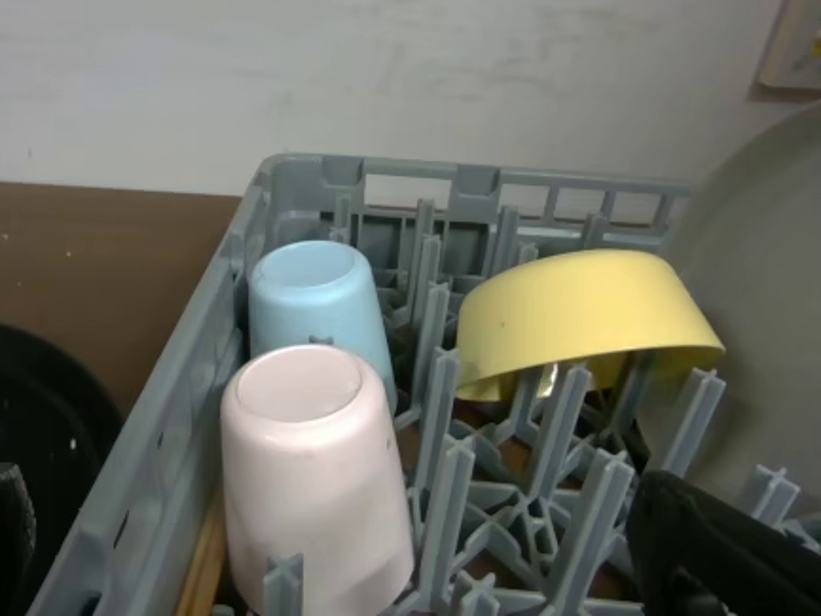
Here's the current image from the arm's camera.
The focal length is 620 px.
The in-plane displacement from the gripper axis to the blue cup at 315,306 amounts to 0.003 metres left and 0.056 metres down.
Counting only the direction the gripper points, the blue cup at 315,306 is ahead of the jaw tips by 0.171 metres.
